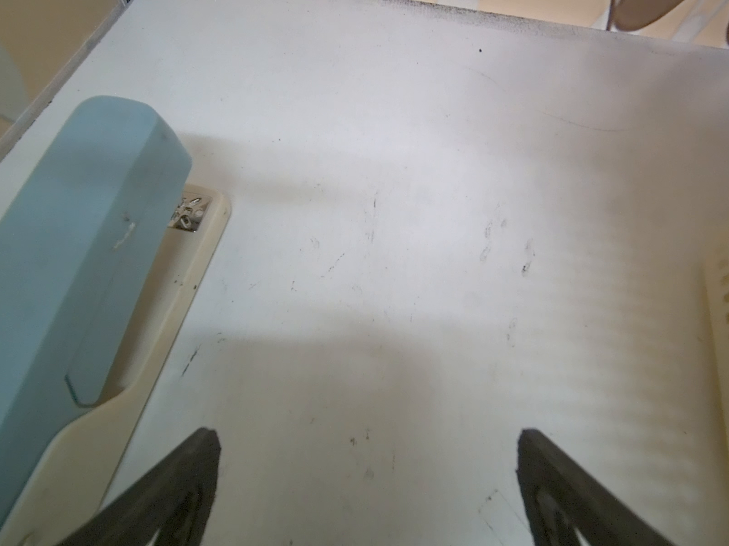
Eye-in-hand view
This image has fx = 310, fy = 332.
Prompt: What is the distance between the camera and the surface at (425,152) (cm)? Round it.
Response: Estimated at 21 centimetres.

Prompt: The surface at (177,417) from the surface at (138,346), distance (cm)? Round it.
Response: Somewhere around 3 centimetres.

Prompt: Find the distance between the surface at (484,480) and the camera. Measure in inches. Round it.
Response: It's about 5 inches away.

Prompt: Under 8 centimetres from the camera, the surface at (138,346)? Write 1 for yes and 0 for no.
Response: 0

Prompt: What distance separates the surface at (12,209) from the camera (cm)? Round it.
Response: Looks like 10 centimetres.

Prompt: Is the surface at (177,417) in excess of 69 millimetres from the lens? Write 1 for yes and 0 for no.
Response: 1

